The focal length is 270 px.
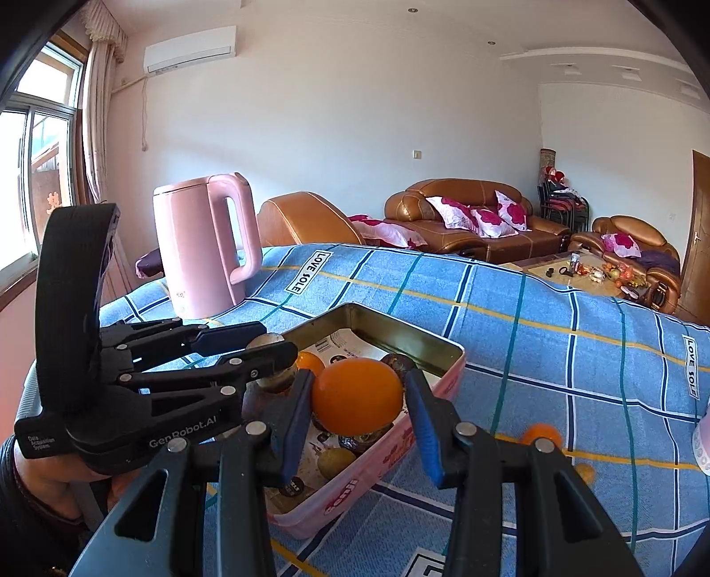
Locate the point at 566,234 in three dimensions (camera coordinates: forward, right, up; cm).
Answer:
(243.6, 245.7, 84.5)

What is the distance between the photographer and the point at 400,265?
39.0 cm

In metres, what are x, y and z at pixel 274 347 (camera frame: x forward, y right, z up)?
(0.158, -0.051, -0.025)

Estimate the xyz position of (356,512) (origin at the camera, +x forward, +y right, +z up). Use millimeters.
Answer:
(144, -1, -138)

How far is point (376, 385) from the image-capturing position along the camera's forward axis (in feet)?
0.351

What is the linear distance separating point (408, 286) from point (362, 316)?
0.295 feet

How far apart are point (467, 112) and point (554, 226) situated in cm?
167.7

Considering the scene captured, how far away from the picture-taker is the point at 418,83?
2039mm

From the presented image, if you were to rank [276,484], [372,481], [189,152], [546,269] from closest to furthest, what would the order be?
[276,484] → [372,481] → [546,269] → [189,152]

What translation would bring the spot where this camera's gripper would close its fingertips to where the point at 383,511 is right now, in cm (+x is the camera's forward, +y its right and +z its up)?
(1.3, 1.6, -10.0)

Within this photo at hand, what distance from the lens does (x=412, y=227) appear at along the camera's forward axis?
2066mm

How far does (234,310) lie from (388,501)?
353 mm

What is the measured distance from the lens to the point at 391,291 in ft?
1.191

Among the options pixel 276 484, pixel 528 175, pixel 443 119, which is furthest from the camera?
pixel 528 175

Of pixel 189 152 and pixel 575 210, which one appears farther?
pixel 575 210

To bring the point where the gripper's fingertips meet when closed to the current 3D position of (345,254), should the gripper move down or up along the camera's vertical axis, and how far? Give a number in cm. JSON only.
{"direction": "up", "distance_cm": 11.8}

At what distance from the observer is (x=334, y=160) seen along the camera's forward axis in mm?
2145

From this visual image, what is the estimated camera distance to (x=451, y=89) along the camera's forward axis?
217.4cm

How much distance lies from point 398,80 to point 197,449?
2982mm

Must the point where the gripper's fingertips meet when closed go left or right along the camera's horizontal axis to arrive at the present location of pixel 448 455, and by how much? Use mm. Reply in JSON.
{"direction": "right", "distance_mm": 25}

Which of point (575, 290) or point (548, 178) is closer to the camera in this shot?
point (575, 290)

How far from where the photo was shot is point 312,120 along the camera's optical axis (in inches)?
75.16

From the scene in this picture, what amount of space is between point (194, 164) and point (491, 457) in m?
2.430

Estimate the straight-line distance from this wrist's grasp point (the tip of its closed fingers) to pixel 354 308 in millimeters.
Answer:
184

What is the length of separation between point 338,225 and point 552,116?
4.206 m

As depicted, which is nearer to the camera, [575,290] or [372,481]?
[372,481]

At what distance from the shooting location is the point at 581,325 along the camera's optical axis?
0.805 feet
